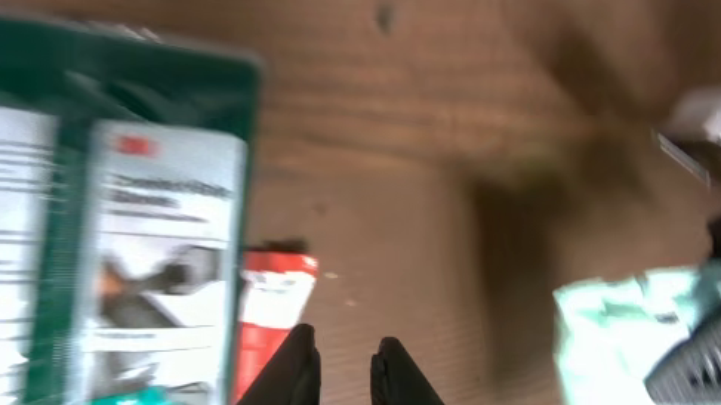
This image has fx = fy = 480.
**How far back from the lens is the surface at [681, 352] (cm)? Tell me briefly.**
20 centimeters.

**The surface at [329, 65] and the surface at [628, 169]: distance (cm)? Tell me briefly.**
22 centimeters or so.

**Less than 10 centimeters from the camera: is that where the surface at [313, 65] is? Reply YES or NO.**
NO

